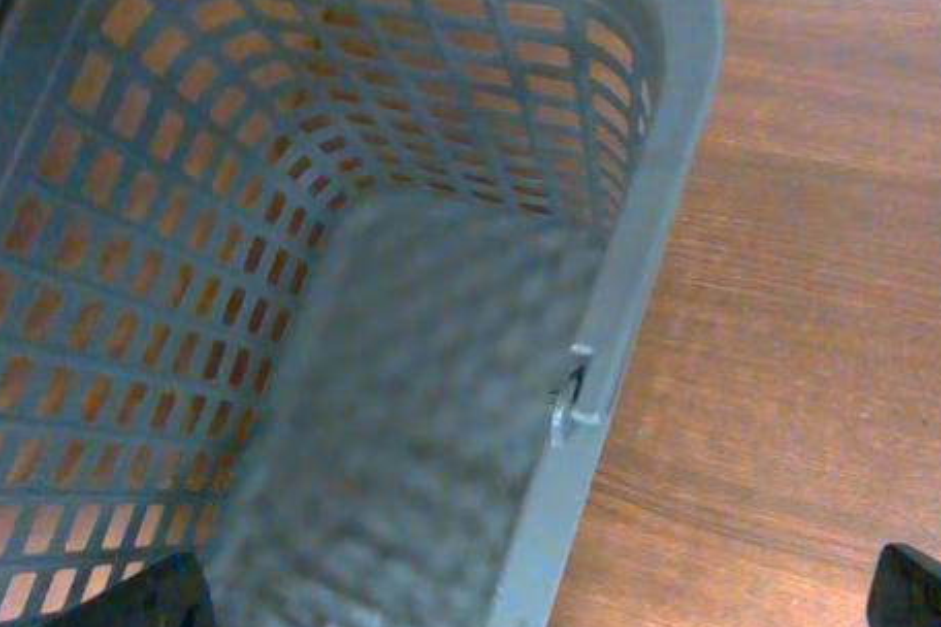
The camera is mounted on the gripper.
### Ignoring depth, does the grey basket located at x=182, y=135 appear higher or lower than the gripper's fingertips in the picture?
higher

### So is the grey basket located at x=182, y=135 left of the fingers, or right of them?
left

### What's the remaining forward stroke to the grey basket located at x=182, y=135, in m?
0.308 m

